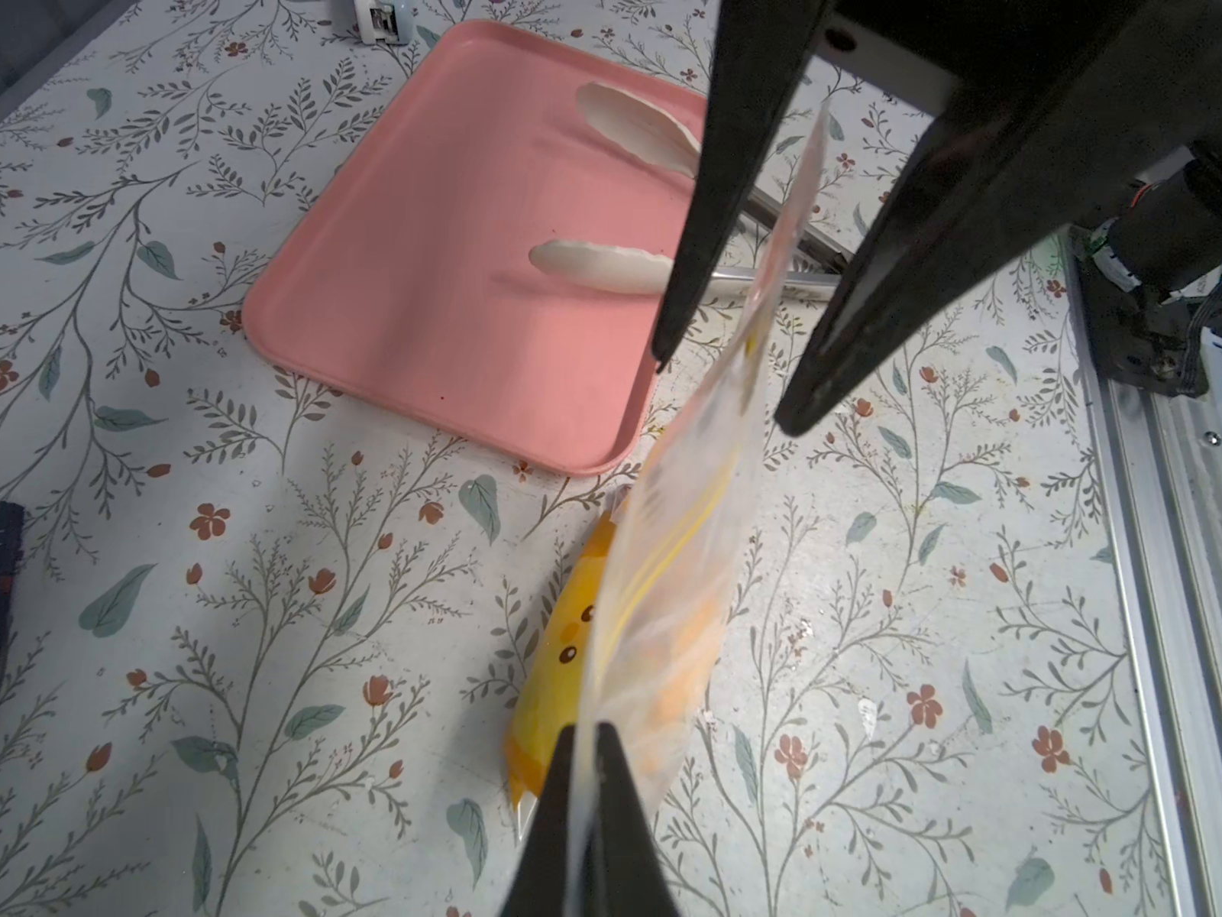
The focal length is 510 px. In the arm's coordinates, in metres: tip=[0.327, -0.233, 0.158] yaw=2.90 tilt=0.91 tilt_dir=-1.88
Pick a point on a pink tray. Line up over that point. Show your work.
Pink tray: at (403, 303)
Going straight down, the gripper lands at: (554, 730)
Offset right in the image ≈ -0.092 m
Offset up in the image ≈ 0.205 m
Image right, in the arm's axes = (cos(yaw), sin(yaw)) = (cos(2.90), sin(2.90)) = (-0.971, 0.239)
Image up, in the arm's axes = (-sin(yaw), cos(yaw)) = (-0.239, -0.971)
Move = offset right × image right + offset up × image up = -0.092 × (-0.971, 0.239) + 0.205 × (-0.239, -0.971) = (0.040, -0.221) m
New position = tip + move = (0.327, -0.233) + (0.040, -0.221) = (0.367, -0.454) m
Distance to move = √(0.040² + (-0.221)²) = 0.225 m
Lined up before the move (within 0.02 m)? 0.225 ≥ 0.02, so no
